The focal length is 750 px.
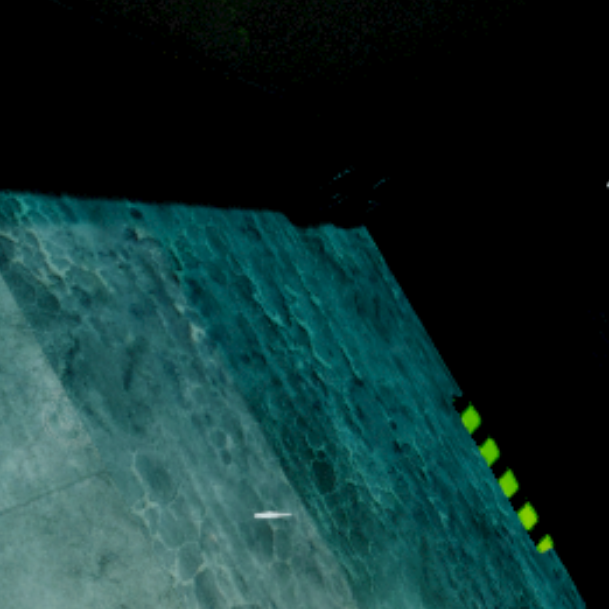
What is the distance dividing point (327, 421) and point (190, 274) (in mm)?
1812

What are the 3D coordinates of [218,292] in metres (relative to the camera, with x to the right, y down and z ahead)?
(-0.74, -0.07, 6.39)

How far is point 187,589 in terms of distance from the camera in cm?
408

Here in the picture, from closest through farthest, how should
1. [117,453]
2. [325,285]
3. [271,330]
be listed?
[117,453], [271,330], [325,285]

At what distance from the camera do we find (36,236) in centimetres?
481

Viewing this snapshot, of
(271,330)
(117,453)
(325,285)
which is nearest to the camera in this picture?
(117,453)

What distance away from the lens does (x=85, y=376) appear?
442 cm

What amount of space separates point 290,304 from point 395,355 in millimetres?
2108

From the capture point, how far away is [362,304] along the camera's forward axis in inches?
359

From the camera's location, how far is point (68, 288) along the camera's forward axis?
4.78 meters

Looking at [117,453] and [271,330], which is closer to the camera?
[117,453]

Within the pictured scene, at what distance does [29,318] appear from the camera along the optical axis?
4.31m

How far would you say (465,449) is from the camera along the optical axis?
9.32 m

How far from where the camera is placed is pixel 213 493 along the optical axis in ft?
15.7

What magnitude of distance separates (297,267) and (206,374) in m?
2.79

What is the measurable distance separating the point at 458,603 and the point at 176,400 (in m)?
3.65

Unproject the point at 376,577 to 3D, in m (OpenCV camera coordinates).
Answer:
(0.59, 2.22, 5.92)

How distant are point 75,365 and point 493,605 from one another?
5257 mm

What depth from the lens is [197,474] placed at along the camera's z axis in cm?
477

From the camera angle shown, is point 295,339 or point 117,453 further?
point 295,339

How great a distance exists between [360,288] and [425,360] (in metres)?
1.37

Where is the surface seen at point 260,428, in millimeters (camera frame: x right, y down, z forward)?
(-347, 971, 5738)
